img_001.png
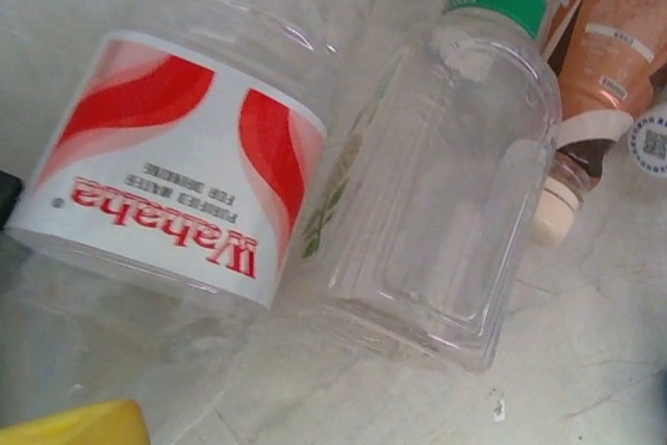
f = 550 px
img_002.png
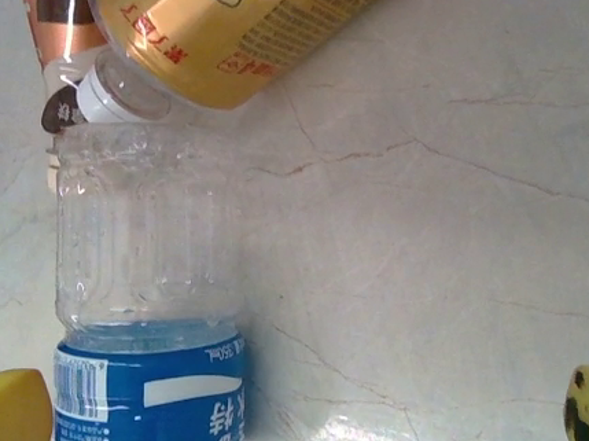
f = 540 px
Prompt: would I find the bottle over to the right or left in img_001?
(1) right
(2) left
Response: 1

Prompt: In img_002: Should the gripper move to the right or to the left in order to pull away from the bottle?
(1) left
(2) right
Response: 2

